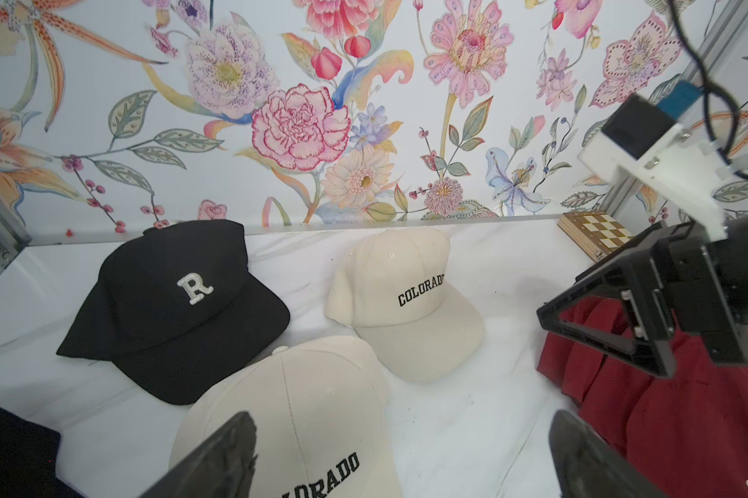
Am I to the right of the maroon cap seen at 693,428, meaning I should slide left? -> no
Figure out whether the cream fabric cap seen at 391,296 lies left or right of the hand. -> left
The back black cap seen at 178,315: left or right of the hand? -> left
How far to go forward till I'm level with the back black cap seen at 178,315? Round it. -> ~0.22m
